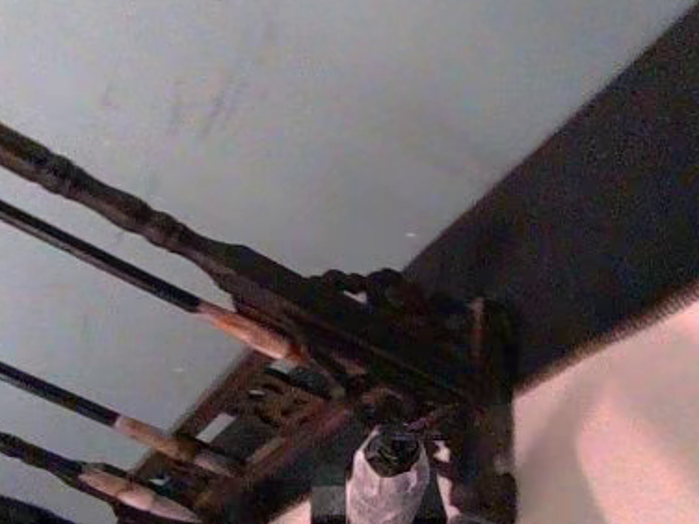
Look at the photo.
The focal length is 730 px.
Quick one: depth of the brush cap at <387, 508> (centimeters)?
I'd estimate 14.0 centimeters.
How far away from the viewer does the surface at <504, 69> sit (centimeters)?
Approximately 37.7 centimeters.
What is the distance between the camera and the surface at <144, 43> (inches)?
The depth is 15.8 inches.
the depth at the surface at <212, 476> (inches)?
It's 16.4 inches away.
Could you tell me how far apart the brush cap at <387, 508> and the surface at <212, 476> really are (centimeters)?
It comes to 29.9 centimeters.
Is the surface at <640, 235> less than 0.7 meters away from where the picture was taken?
Yes.
